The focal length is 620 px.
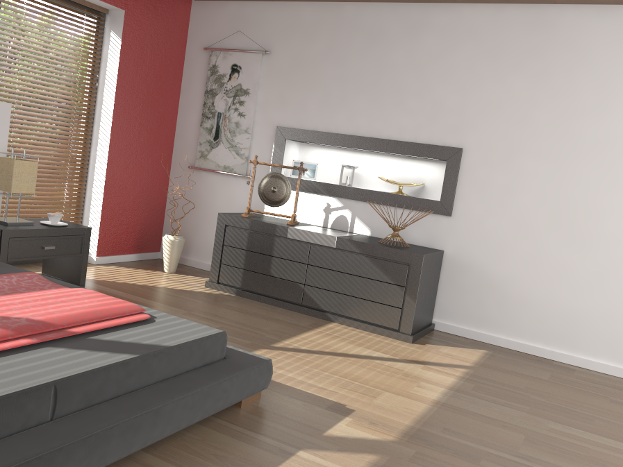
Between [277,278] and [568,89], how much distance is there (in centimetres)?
244

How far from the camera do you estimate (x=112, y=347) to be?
228 cm

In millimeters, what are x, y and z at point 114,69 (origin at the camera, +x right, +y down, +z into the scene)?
(-1610, -1343, 5009)

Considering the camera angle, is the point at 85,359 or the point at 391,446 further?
the point at 391,446

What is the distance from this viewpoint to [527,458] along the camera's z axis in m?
2.61

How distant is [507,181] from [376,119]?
1.12 m

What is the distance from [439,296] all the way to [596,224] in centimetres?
120

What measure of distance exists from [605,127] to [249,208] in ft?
8.65

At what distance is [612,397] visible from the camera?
11.9 feet

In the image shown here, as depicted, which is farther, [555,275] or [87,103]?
[87,103]

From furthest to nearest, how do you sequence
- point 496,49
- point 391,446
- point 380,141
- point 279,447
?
point 380,141 → point 496,49 → point 391,446 → point 279,447

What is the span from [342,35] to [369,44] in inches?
10.3

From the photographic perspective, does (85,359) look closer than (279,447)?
Yes

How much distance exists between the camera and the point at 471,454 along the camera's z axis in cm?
257

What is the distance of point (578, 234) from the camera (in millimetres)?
4196

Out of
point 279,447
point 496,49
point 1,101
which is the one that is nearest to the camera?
point 279,447

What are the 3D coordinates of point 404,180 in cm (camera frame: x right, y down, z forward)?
(76, -43, 500)

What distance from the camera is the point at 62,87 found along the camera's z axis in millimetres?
4758

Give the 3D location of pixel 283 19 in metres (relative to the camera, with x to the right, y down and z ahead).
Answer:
(-0.24, -1.81, 5.19)

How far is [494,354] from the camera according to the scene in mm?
4189

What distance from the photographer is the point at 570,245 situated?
4218mm

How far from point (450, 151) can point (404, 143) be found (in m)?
0.36

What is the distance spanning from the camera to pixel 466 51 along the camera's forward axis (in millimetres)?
4499
